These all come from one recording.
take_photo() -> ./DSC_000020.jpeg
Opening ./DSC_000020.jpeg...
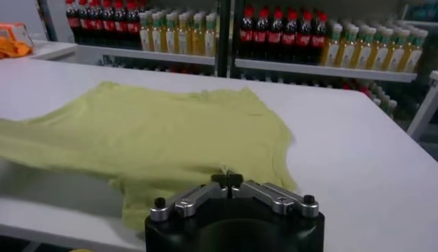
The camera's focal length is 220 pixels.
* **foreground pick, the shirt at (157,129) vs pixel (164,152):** Pixel (164,152).
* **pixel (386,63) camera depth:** 109.0cm.
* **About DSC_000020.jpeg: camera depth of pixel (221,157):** 38.8cm.
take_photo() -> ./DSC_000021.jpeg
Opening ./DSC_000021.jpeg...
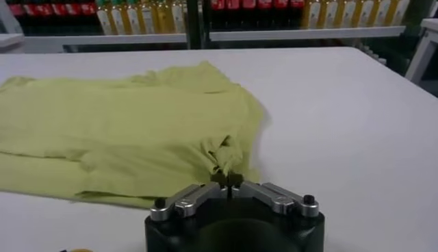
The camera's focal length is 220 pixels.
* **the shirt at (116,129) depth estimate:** 31.6cm.
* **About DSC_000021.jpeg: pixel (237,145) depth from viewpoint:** 27.5cm.
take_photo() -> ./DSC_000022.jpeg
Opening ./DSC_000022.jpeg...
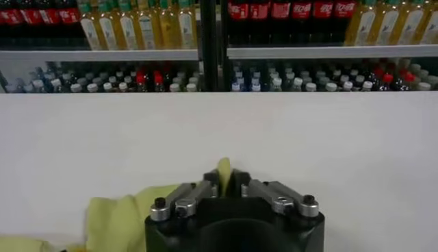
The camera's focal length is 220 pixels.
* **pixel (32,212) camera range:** 19.7cm.
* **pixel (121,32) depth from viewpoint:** 83.9cm.
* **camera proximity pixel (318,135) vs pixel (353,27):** Pixel (318,135).
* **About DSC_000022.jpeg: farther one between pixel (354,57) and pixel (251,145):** Pixel (354,57).
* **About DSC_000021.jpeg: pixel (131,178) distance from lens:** 23.9cm.
